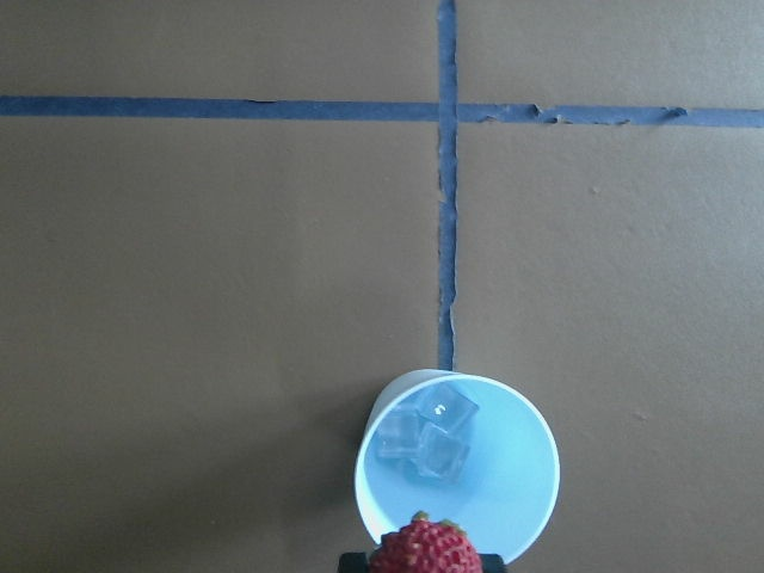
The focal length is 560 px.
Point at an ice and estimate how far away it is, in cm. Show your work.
Position in the image: (444, 406)
Edges: (434, 422), (456, 391)
Size in the image = sqrt((456 - 434)^2 + (422 - 391)^2) = 38 px
Physical size: about 1.9 cm
Depth = focal length * physical size / size in the image = 560 * 1.9 / 38 = 28.0 cm
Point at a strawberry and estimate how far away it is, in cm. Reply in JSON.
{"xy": [425, 546], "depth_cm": 14.6}
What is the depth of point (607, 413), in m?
0.299
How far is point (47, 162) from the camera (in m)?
0.272
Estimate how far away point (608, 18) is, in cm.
29.7
